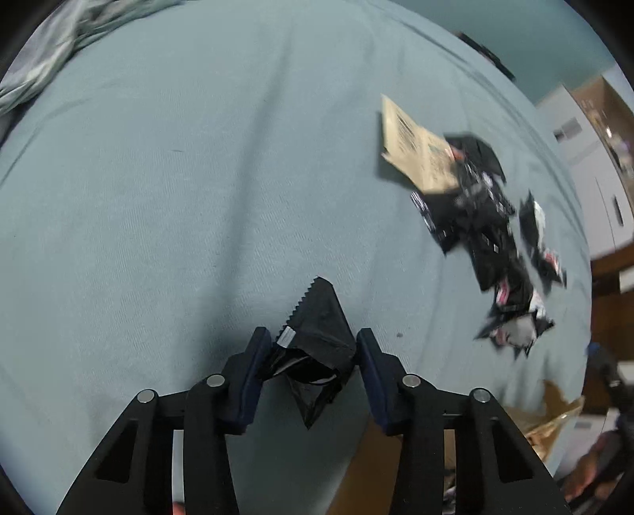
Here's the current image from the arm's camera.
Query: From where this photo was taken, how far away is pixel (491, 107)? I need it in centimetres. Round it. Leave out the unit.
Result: 26
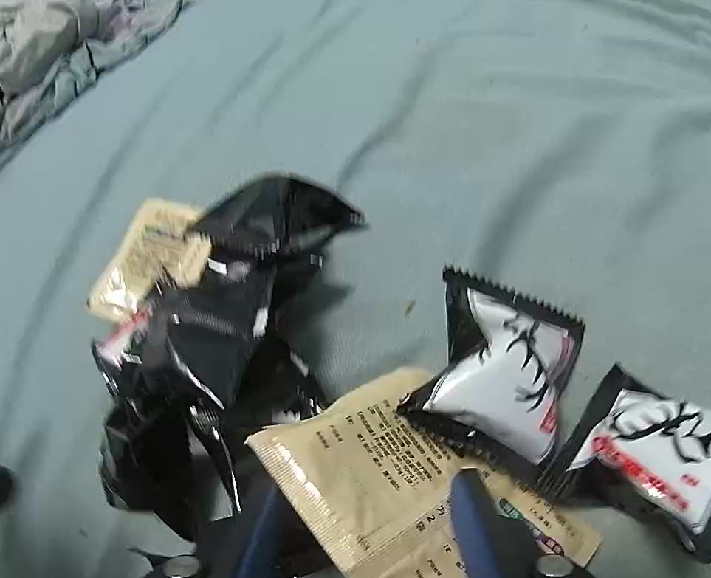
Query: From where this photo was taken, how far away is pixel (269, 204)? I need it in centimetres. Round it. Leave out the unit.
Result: 17
